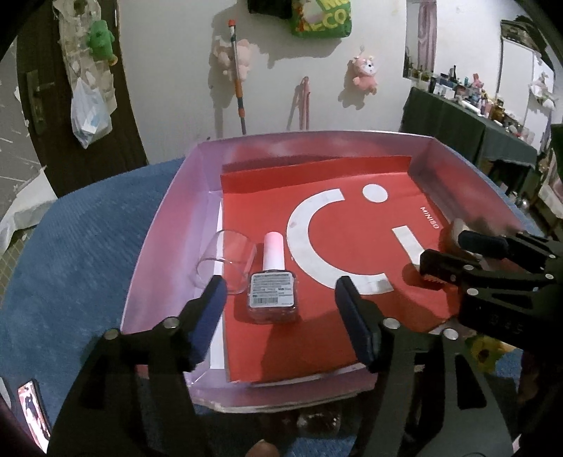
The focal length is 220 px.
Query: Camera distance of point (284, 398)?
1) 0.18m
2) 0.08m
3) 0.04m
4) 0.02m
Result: 2
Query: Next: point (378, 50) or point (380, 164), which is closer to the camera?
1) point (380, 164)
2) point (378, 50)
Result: 1
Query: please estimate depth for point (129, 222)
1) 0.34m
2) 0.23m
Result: 2
